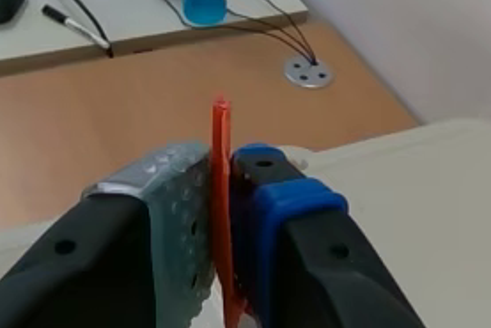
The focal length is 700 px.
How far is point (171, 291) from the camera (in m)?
0.112
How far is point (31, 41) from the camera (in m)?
1.017
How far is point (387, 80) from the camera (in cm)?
107.0
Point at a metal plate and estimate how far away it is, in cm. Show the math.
Location: (309, 77)
Opposite edges: (284, 68), (333, 78)
Size in the image = sqrt((333 - 284)^2 + (78 - 68)^2) = 50 px
Actual size ≈ 7.6 cm
Distance from the camera = focal length * actual size / size in the image = 700 * 7.6 / 50 = 106.4 cm
